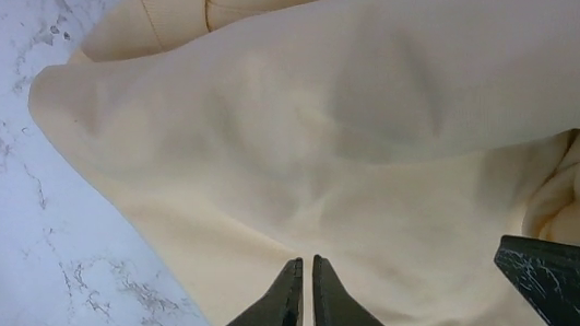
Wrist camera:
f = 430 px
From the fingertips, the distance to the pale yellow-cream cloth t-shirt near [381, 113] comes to 0.061 m.
